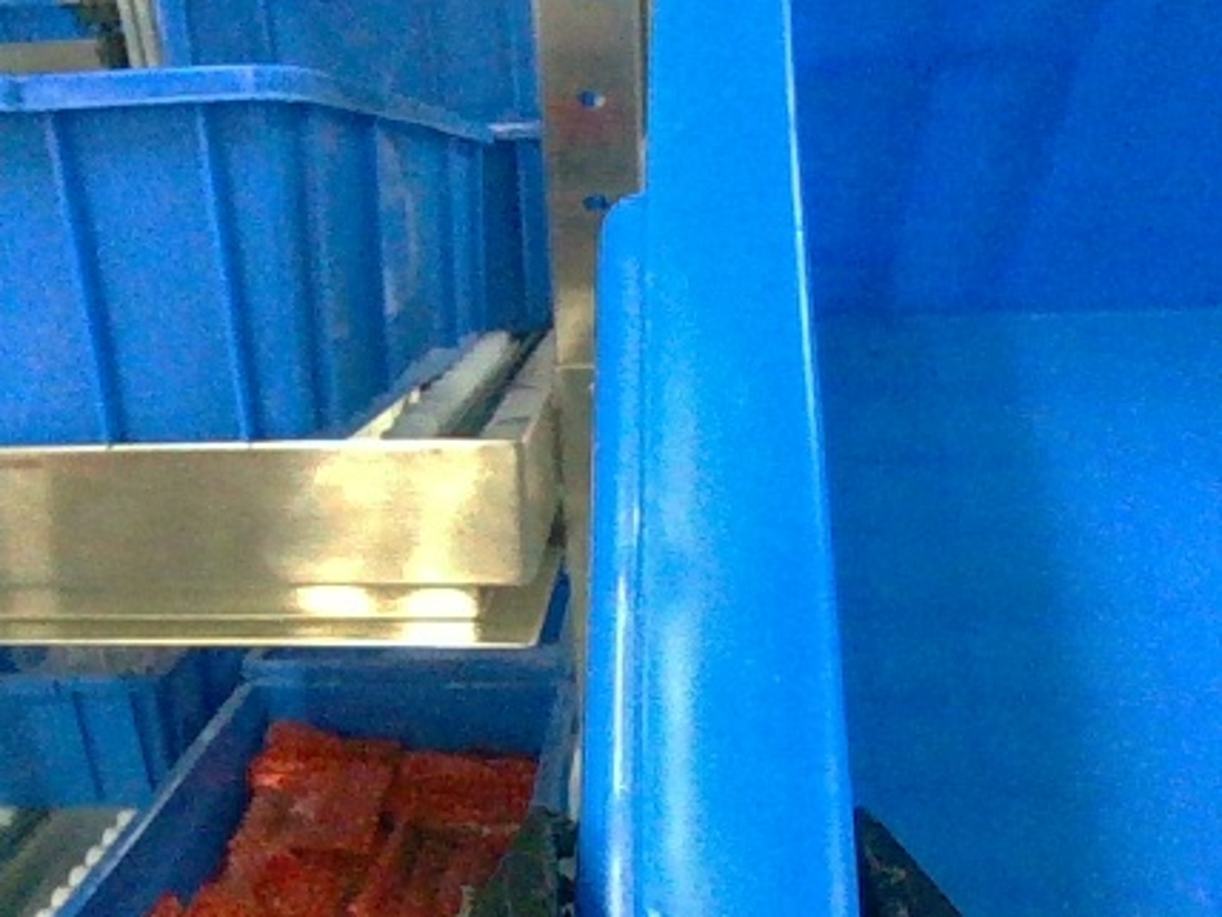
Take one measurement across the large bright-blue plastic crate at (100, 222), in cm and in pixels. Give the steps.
Physical size ≈ 15.0 cm
Edges: (97, 74), (106, 440)
Size in pixels = √((106 − 97)² + (440 − 74)²) = 366 px
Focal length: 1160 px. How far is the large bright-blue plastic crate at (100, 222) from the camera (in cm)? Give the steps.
Depth = focal length × physical size / size in pixels = 1160 × 15.0 / 366 = 47.5 cm
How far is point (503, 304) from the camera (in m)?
0.888
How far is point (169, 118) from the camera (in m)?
0.464
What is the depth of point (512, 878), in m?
0.086
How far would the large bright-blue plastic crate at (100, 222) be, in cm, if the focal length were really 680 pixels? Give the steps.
Depth = focal length × physical size / size in pixels = 680 × 15.0 / 366 = 27.9 cm
